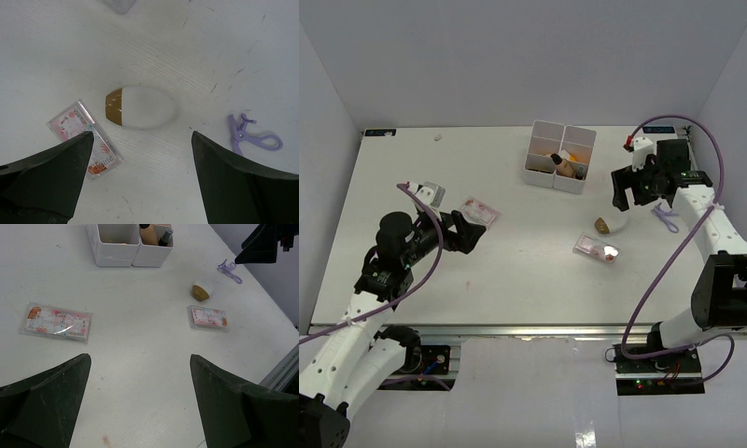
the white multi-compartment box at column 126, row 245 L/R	left
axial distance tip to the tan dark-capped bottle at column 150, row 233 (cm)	35.4
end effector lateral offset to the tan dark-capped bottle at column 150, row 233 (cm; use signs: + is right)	+1.3
